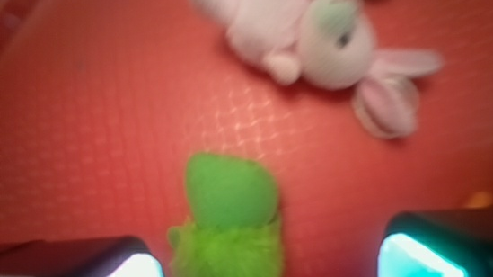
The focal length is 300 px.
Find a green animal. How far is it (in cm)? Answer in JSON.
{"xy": [226, 266], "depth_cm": 9.9}
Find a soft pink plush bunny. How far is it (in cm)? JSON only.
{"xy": [292, 30], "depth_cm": 11.8}
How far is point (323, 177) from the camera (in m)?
0.137
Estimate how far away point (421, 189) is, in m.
0.133
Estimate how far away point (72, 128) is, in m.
0.150
